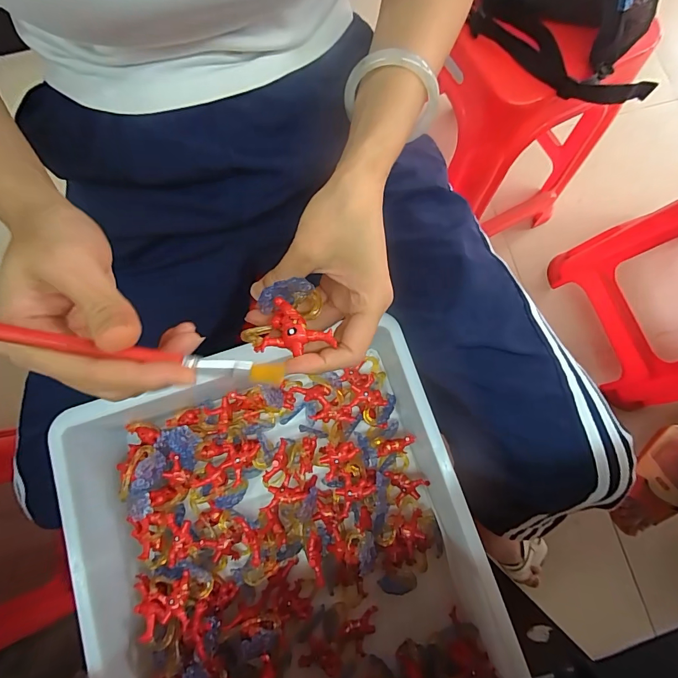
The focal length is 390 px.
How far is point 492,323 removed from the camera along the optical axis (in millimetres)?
345

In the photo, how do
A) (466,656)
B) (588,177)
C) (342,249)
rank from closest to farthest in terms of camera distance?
(342,249)
(466,656)
(588,177)

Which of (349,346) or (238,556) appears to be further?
(238,556)

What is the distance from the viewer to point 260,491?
44.8cm

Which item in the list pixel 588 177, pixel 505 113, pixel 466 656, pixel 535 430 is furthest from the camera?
pixel 588 177

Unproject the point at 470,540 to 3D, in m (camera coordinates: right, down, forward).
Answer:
(0.114, 0.174, 0.342)

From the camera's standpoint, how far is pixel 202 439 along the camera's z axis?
0.411 metres

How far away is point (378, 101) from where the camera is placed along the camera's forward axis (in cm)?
26.4

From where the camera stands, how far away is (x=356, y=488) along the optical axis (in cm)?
40.6

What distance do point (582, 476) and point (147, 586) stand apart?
16.51 inches

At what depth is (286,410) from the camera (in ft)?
1.494

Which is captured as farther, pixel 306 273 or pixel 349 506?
pixel 349 506

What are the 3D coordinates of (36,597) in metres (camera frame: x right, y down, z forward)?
(-0.568, 0.485, 0.741)

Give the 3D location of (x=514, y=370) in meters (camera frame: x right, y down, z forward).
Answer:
(0.149, 0.027, 0.335)

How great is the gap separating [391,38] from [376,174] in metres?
0.125

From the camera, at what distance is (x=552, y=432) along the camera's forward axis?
1.108 ft

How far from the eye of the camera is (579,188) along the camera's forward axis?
41.99 inches

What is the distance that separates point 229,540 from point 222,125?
391 mm

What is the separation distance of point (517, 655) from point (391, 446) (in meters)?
0.195

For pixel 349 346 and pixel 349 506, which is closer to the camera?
pixel 349 346

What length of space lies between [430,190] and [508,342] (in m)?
0.164

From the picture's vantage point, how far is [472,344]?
0.348 metres

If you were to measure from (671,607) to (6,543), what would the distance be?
1.301m
